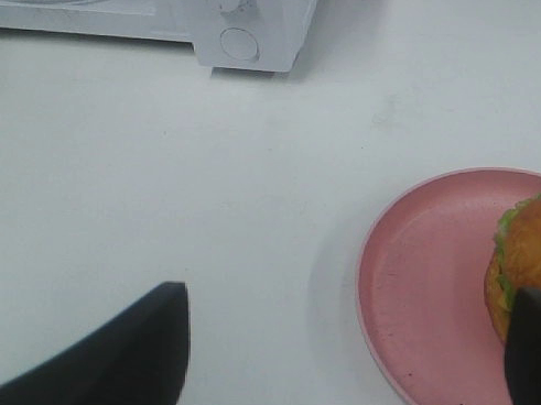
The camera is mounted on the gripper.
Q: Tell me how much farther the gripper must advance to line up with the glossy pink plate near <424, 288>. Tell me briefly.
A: Still 0.233 m.
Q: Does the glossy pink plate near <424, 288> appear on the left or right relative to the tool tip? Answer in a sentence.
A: For the glossy pink plate near <424, 288>, it's right.
